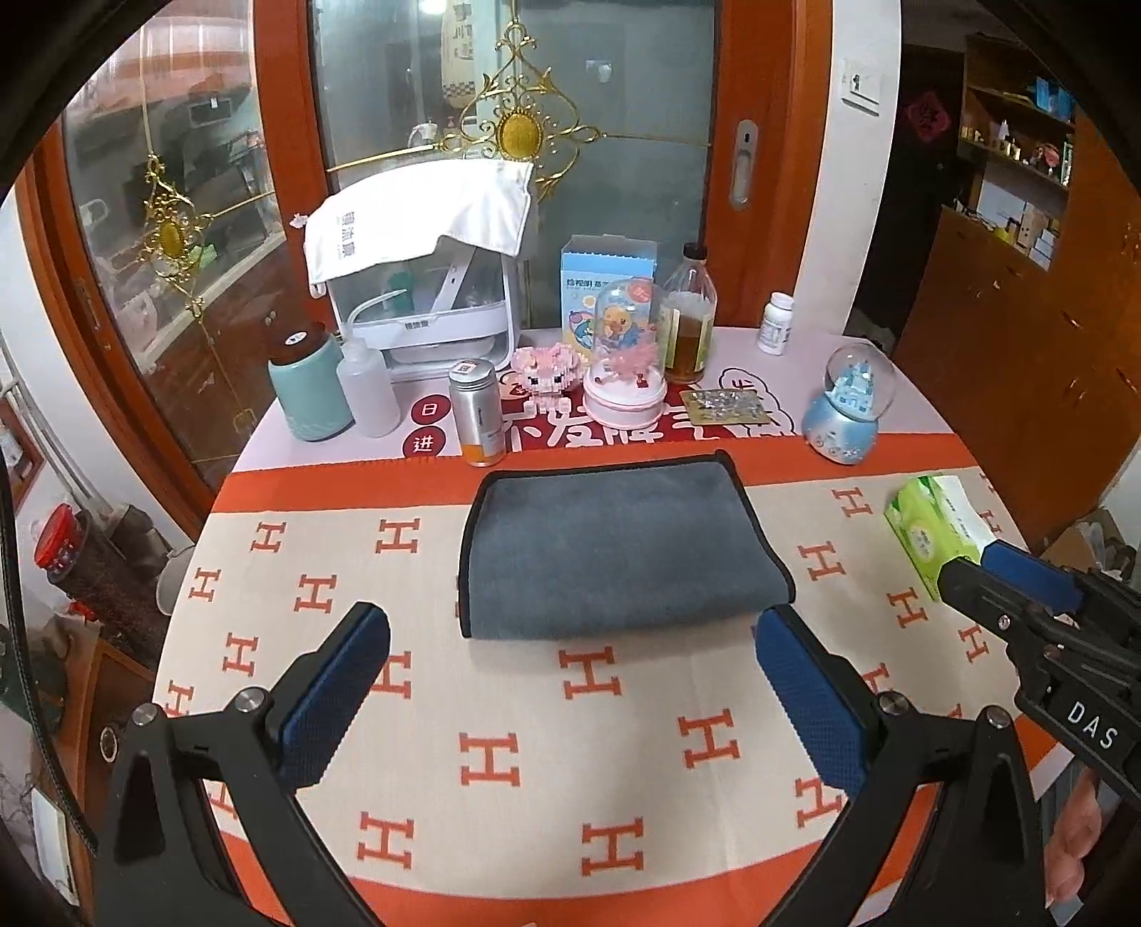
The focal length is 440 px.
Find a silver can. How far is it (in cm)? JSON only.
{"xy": [476, 413], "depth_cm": 44.4}
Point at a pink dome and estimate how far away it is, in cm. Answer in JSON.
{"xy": [626, 357], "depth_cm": 51.1}
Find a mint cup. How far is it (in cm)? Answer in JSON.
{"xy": [309, 389], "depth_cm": 47.3}
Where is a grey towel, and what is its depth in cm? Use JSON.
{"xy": [614, 550], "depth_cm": 40.8}
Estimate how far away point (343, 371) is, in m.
0.462
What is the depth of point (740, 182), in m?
0.551
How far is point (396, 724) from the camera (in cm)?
30.4
